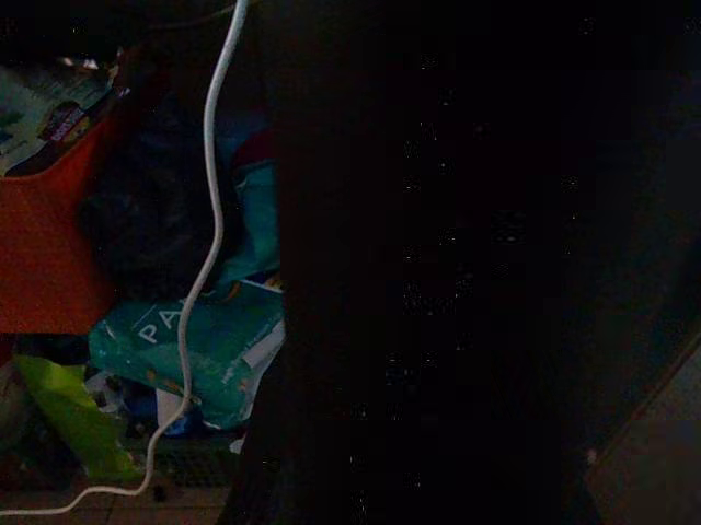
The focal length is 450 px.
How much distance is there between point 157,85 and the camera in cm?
50.4

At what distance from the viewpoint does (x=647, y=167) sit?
44 mm

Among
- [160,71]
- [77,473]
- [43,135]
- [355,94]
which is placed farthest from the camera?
[77,473]

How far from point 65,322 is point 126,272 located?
3.28 inches

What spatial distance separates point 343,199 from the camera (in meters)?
0.044

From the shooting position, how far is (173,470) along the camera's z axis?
688 mm

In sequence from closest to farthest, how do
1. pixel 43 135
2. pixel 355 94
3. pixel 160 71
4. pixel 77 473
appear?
pixel 355 94 < pixel 43 135 < pixel 160 71 < pixel 77 473

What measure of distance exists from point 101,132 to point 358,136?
0.442m

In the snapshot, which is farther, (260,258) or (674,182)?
(260,258)

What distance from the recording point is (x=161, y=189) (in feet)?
1.348

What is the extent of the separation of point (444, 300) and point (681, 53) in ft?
0.104

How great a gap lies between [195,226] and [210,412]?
0.183 meters

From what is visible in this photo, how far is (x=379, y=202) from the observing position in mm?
45

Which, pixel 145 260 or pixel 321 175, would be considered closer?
pixel 321 175

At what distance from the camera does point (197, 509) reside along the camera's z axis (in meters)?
0.757

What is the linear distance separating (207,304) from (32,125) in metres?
0.243

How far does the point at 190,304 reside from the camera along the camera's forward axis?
0.351 m

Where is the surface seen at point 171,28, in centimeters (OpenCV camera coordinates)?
(-20.9, -27.0, 51.9)

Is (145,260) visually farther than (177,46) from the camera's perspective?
No

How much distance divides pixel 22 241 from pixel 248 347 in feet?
0.690

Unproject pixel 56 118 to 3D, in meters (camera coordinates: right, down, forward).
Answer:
(-0.290, -0.138, 0.437)

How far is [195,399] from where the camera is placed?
44.1cm

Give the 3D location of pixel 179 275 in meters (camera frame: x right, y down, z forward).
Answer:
(-0.174, 0.018, 0.452)
